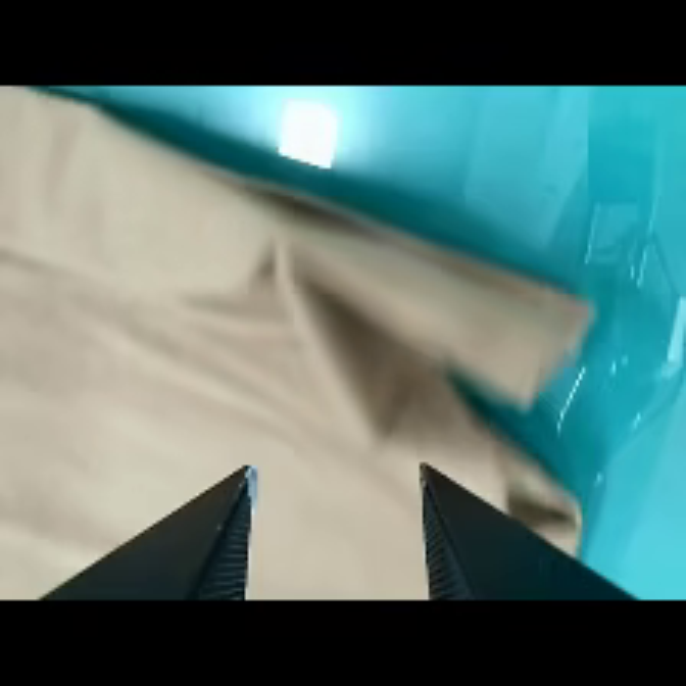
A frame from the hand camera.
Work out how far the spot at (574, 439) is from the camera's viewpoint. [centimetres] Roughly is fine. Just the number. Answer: 26
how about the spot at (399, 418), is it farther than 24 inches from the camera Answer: no
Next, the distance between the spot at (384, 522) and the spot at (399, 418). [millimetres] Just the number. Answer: 51
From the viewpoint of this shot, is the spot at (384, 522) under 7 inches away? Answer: no
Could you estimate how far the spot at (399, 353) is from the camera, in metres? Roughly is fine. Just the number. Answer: 0.27
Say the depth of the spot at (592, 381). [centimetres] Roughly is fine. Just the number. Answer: 25
